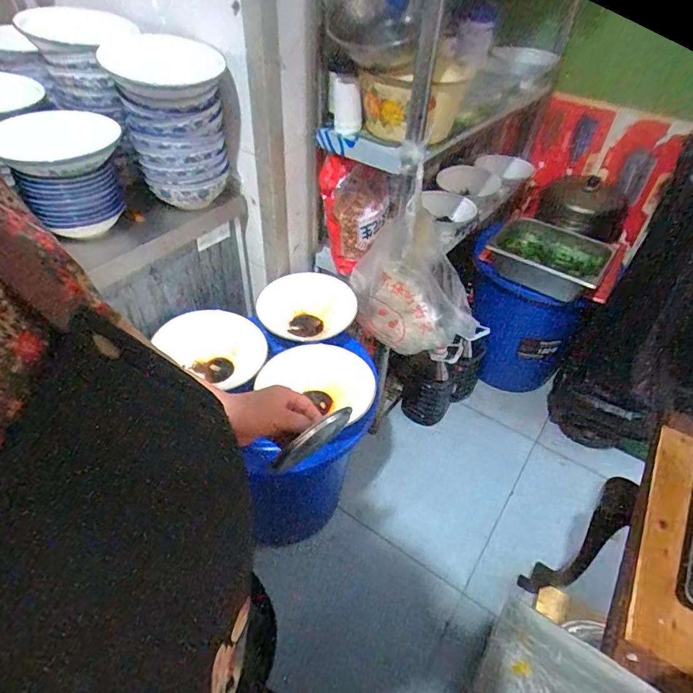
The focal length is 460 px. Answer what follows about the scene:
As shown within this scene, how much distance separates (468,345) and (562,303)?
0.936 ft

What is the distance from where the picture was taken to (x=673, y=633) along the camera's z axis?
0.500m

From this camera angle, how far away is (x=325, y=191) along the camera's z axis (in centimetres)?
105.7

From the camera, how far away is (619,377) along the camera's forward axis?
137.5 centimetres

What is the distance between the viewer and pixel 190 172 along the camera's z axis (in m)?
0.946

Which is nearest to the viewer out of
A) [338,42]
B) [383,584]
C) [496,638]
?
[496,638]

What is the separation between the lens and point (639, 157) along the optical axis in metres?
1.260

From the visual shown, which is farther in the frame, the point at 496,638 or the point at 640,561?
the point at 640,561

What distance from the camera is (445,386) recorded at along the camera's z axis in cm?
141.8

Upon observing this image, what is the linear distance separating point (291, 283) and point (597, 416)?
96.8 cm

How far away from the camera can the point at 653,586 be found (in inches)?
21.15

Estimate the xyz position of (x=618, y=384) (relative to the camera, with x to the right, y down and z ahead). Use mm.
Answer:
(799, 111, 1361)

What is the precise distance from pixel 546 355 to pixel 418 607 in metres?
0.820

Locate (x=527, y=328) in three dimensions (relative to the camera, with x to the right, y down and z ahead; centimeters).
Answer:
(55.1, -5.6, 141.1)

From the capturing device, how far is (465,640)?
1113 mm

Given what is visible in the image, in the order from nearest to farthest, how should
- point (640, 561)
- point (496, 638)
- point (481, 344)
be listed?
1. point (496, 638)
2. point (640, 561)
3. point (481, 344)

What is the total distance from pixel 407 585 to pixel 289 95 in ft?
3.986

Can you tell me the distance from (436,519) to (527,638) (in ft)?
2.949

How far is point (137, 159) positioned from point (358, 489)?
102.4 cm

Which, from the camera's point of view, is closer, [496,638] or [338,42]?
[496,638]

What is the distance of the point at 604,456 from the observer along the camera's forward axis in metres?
1.397

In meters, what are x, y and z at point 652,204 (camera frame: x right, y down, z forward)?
(0.848, -0.394, 1.286)

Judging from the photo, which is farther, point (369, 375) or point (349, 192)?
point (349, 192)
